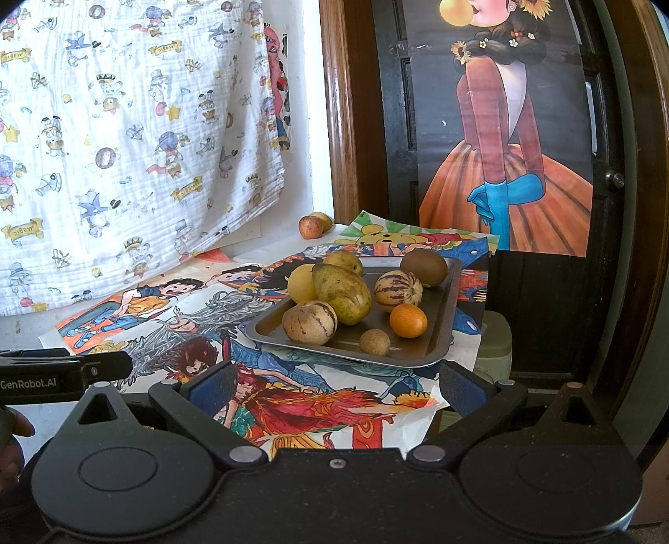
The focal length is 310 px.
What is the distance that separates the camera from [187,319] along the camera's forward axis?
36.7 cm

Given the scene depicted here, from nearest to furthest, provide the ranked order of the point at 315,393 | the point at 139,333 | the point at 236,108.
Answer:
the point at 315,393, the point at 139,333, the point at 236,108

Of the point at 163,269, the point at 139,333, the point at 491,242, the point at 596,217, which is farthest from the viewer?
the point at 596,217

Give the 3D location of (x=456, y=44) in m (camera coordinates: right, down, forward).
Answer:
(0.378, -0.776, 0.716)

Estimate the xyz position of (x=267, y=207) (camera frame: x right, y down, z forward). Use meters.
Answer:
(-0.162, -0.187, 0.699)

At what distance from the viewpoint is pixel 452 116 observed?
82.3cm

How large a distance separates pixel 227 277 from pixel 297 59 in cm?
65.4

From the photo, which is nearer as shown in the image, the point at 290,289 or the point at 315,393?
the point at 315,393

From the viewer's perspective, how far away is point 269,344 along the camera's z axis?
0.941 ft

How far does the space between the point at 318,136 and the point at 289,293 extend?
610 millimetres

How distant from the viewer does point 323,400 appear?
0.725 ft

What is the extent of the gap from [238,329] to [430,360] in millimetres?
205

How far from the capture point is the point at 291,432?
0.625 ft

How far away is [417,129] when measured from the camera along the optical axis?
0.879 metres

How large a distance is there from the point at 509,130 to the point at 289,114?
0.658 meters

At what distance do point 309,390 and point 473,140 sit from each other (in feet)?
2.992

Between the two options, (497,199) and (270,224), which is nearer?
(270,224)

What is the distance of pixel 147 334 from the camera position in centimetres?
32.4

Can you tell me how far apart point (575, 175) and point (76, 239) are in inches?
48.63

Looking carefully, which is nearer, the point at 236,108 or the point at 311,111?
the point at 236,108

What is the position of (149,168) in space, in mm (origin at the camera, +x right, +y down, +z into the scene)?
(-314, -199, 426)

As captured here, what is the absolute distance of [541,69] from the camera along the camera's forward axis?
25.16 inches

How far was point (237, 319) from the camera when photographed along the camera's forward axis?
1.201ft
